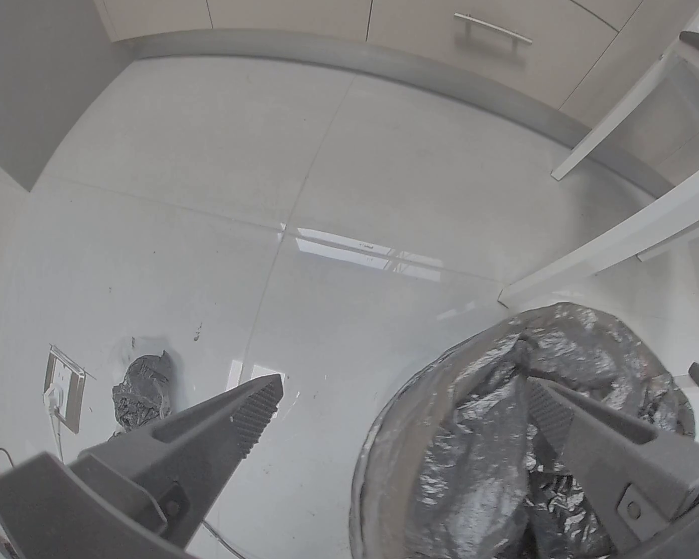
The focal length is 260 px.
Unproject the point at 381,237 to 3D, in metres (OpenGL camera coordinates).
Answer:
(0.050, 0.066, -0.405)

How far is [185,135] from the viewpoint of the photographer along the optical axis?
1.500 ft

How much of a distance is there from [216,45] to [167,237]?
56.0 centimetres

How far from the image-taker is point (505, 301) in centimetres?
36.8

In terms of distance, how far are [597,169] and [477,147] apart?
0.417 m

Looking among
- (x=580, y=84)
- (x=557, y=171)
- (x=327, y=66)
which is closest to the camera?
(x=580, y=84)

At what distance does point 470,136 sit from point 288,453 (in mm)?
669

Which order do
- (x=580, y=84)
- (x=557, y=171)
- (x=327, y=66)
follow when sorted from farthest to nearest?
1. (x=327, y=66)
2. (x=557, y=171)
3. (x=580, y=84)

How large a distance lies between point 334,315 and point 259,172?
28.5 centimetres

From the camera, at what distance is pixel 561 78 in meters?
0.319

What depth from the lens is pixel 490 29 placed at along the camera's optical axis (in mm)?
297

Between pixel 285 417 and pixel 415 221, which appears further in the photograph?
pixel 415 221

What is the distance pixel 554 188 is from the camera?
0.446 metres

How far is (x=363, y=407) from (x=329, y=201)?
1.042ft

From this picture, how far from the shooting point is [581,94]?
1.051 feet

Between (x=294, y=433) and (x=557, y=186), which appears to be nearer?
(x=294, y=433)

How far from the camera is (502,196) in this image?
435 mm

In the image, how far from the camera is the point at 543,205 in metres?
0.432

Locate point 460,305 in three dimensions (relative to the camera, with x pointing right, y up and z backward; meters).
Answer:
(0.169, -0.042, -0.376)

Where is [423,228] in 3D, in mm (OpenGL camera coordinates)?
(121, 84, -411)

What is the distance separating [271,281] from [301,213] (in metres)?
0.120

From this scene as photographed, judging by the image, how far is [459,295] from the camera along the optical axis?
1.248 ft
